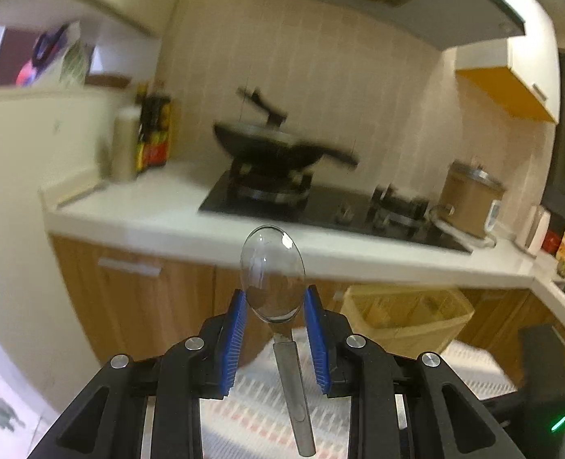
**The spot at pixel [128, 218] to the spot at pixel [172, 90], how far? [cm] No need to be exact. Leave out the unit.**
65

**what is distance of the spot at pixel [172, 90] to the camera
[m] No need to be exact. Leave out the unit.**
0.78

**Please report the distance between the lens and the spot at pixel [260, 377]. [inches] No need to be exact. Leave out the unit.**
11

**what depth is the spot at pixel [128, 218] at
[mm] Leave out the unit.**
386

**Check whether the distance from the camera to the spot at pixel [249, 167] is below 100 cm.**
Yes.

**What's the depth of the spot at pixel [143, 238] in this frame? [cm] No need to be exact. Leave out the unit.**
38

